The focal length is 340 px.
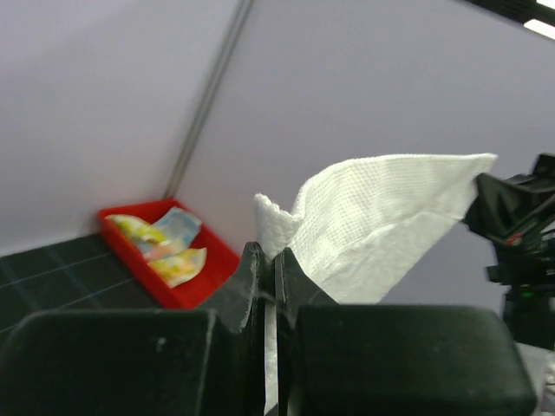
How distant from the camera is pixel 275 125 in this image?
3.158 feet

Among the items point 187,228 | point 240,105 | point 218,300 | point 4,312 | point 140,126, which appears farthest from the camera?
point 187,228

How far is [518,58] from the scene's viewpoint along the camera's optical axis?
702 millimetres

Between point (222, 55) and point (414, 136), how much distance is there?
58.5cm

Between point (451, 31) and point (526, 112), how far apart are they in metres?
0.24

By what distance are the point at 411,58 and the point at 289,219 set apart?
2.649 ft

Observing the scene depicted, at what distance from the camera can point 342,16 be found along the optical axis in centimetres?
83.7

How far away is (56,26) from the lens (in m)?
0.61

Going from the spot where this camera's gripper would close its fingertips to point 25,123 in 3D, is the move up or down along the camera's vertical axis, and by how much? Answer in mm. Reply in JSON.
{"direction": "up", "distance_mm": 188}

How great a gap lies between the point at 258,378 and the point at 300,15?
38.57 inches

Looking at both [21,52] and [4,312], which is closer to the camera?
[21,52]

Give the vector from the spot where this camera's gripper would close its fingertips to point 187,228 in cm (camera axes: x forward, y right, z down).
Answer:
(94.8, -28.8, 4.1)

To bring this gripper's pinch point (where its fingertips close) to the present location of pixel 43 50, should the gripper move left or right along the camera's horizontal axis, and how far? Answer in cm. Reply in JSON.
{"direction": "left", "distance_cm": 42.5}

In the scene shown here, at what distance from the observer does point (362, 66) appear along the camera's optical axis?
0.84 metres

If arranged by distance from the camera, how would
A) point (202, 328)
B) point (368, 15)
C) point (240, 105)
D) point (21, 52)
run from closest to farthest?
point (202, 328)
point (21, 52)
point (368, 15)
point (240, 105)

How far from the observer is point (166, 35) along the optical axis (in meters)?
0.80

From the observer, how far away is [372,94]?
0.84 metres

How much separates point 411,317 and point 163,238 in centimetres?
106.7

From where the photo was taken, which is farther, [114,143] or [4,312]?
[114,143]

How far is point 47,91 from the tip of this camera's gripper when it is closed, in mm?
726

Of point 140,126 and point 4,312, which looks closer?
point 4,312

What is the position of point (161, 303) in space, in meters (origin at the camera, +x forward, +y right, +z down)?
(0.865, -0.297, 0.240)

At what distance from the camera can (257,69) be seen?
37.73 inches

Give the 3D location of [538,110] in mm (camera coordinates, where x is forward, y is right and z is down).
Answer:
(702, 542, -207)

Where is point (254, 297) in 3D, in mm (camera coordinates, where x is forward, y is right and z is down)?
(88, -6, 23)

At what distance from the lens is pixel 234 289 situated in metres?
0.09

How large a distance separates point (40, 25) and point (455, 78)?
2.726ft
